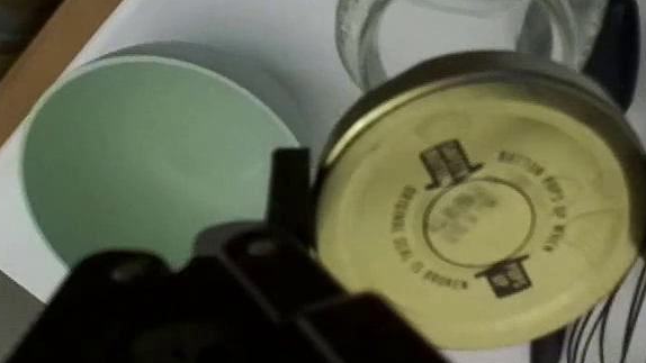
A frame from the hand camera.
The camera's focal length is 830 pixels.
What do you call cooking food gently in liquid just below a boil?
Simmering

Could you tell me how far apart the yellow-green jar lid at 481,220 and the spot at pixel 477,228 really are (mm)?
Roughly 2 mm.

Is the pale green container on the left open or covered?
Open, no cover on it

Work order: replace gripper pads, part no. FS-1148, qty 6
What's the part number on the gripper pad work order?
The part number is FS-1148.

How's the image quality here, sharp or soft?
It's a bit soft and low-res, and the gripper up close is blurry.

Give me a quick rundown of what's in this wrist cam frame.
A black gripper is in the foreground next to a gold-colored metal jar lid with printed text on it. A pale green round bowl or cup sits to the left, and a clear glass item is at the top. They appear to be on a white surface with a brown edge at the upper left.

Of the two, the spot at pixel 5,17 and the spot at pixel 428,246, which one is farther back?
Looks like the spot at pixel 5,17.

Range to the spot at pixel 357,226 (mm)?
About 162 mm from the camera.

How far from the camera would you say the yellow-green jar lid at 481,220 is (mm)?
Estimated at 161 mm.

